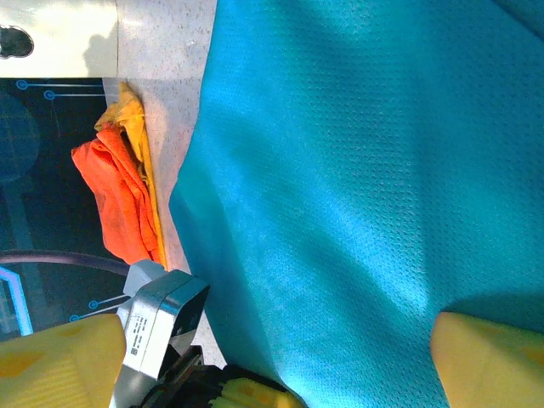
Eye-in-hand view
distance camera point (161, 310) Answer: ~15.6 cm
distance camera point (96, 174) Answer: ~48.9 cm
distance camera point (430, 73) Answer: ~8.3 cm
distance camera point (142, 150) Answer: ~39.8 cm
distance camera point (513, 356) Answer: ~6.6 cm
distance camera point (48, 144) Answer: ~63.4 cm
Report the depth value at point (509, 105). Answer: ~7.3 cm
